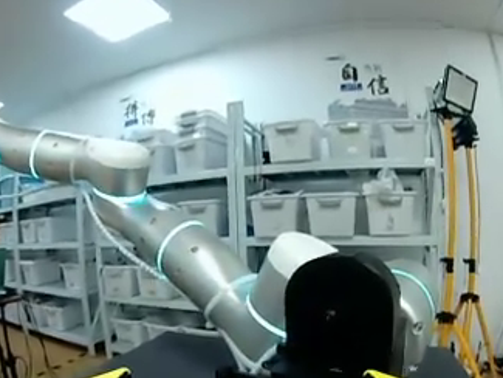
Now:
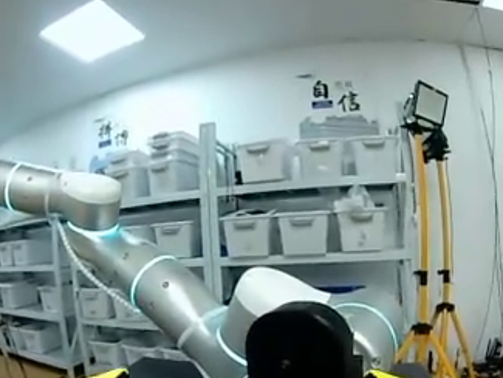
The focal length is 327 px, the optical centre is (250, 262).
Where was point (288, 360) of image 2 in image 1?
[334, 310]
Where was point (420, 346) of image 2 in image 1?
[442, 335]
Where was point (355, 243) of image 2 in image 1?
[382, 227]
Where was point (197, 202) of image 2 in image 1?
[224, 180]
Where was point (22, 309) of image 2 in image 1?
[44, 286]
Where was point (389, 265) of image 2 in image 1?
[415, 251]
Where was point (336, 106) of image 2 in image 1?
[365, 89]
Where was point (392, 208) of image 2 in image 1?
[420, 193]
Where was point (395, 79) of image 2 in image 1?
[424, 64]
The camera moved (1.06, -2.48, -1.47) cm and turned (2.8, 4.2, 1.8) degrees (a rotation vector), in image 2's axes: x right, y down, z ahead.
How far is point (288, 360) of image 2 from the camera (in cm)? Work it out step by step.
In image 1: (334, 310)
Lens distortion: small
Without the rotation = (334, 310) rotated by (-2.8, -4.2, -1.8) degrees = (311, 323)
Shift in y = 323 - 360 = -37 px
Pixels from centre = 323 - 262 = 61 px
Depth = (focal length · move down - pixels from centre · move ahead) / shift = (327 · (-2.48) - 61 · (-1.47)) / (-37) = (-810.96 - (-89.67)) / (-37) = -721.29 / (-37) = 19.5 cm
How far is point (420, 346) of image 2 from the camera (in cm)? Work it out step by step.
In image 1: (442, 335)
Lens distortion: too large to triangulate
Estimated depth ≈ 155.7 cm
